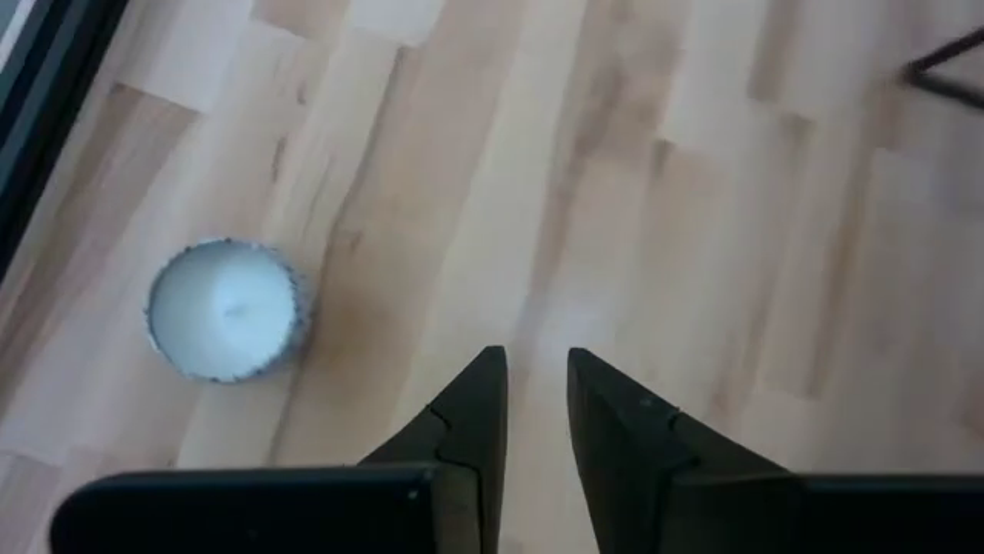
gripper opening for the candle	62 mm
